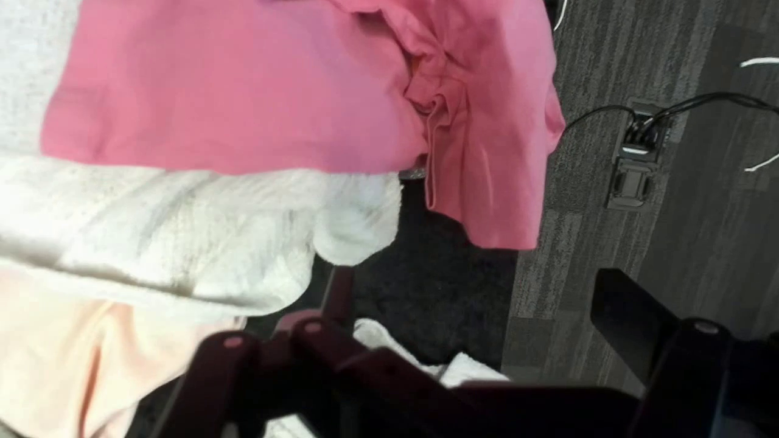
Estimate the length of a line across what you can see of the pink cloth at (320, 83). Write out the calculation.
Physical size ≈ 27.2 cm
Opposite edges: (76, 32), (560, 133)
Size in the image = √((560 − 76)² + (133 − 32)²) = 494 px
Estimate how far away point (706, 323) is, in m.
0.12
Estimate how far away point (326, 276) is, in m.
0.34
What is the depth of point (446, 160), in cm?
28.3
